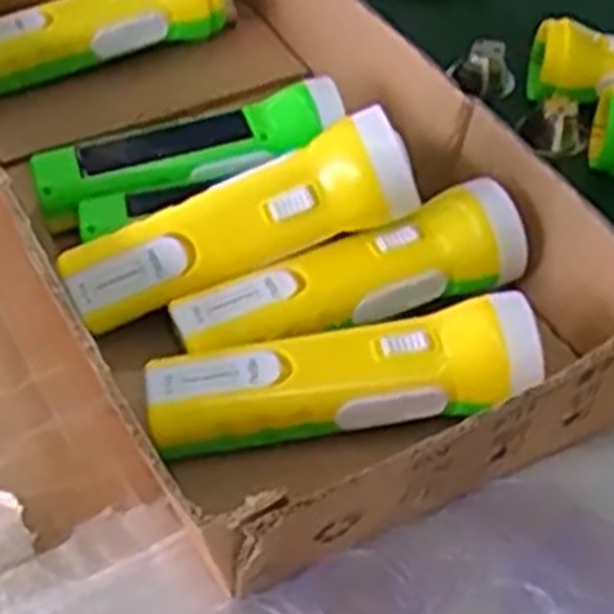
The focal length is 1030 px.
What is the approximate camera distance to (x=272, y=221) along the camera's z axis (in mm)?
465

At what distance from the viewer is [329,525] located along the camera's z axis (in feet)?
1.25

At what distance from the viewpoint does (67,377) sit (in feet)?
1.59

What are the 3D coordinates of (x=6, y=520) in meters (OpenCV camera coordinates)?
(-0.123, 0.088, 0.420)

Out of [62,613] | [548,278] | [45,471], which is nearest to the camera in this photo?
[62,613]

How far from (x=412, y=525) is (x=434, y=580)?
2.6 centimetres

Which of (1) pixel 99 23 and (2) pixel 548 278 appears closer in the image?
(2) pixel 548 278

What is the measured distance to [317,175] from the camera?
1.517 feet

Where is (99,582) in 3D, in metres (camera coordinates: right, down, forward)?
(-0.083, 0.110, 0.406)

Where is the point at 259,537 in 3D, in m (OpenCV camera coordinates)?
(-0.016, 0.080, 0.353)

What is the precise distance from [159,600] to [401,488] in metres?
0.11

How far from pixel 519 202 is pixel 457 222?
0.119ft

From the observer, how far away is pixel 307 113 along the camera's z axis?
54.1 cm

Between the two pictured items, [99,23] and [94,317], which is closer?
[94,317]

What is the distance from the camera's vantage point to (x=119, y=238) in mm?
466

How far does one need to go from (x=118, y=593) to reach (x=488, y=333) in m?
0.18

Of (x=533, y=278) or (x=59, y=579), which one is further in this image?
(x=533, y=278)

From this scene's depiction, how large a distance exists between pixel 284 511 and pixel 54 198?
0.799 feet

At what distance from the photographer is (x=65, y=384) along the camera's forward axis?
18.94 inches

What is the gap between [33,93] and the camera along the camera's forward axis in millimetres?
607

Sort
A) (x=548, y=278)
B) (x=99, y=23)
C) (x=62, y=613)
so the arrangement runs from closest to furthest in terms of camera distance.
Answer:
(x=62, y=613) → (x=548, y=278) → (x=99, y=23)

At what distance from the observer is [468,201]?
485 millimetres

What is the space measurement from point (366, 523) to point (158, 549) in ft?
0.29
